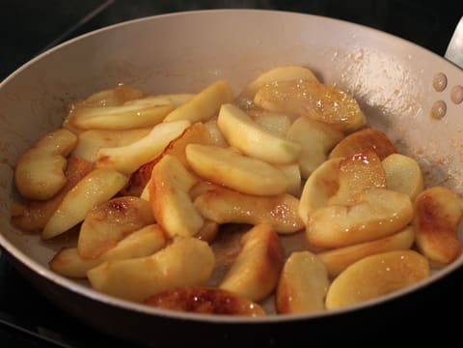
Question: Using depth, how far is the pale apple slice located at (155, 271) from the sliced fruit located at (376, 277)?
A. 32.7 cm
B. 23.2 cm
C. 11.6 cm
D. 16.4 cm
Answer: C

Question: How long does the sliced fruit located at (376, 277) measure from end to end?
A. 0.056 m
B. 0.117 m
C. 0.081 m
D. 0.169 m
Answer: A

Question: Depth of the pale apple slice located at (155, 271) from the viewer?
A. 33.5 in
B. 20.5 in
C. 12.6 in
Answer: B

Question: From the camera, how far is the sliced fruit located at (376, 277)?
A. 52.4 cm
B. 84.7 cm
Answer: A

